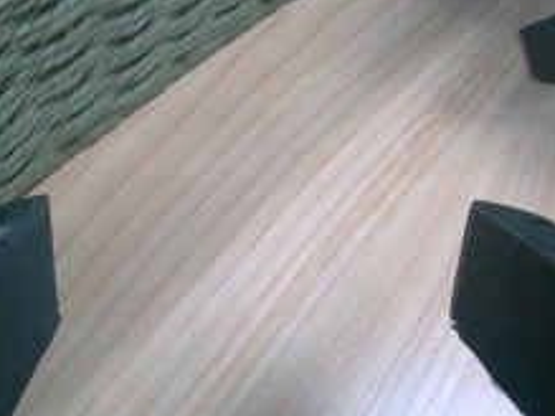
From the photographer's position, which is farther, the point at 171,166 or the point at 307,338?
the point at 171,166

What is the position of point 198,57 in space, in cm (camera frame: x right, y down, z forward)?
(-2.8, -5.3, 19.4)

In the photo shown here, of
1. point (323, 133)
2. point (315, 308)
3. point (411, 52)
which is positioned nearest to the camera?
point (315, 308)

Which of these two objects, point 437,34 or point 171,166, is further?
point 437,34

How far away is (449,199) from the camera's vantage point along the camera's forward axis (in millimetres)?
186

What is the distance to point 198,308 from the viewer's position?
0.14 m

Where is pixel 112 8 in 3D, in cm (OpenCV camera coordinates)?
(-4.3, -5.2, 14.0)

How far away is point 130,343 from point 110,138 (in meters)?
0.07

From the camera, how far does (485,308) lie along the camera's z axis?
0.10 m

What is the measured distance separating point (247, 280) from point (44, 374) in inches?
2.29

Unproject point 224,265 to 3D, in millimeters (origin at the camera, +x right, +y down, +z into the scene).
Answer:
(-15, 16, 154)

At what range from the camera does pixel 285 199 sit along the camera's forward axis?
0.564 ft

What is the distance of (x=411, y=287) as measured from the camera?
0.16 meters

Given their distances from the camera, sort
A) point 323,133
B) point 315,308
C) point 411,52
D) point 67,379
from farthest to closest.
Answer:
point 411,52, point 323,133, point 315,308, point 67,379

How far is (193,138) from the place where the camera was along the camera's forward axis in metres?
0.18

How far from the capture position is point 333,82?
0.21 meters

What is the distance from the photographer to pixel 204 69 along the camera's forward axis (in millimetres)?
198

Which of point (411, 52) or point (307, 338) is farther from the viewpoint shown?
point (411, 52)

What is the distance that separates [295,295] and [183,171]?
0.171 feet

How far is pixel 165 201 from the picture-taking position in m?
0.16

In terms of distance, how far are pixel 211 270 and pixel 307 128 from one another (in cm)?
6.6

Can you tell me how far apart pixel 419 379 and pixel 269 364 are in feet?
0.13

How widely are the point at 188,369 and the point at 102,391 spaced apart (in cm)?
2.2
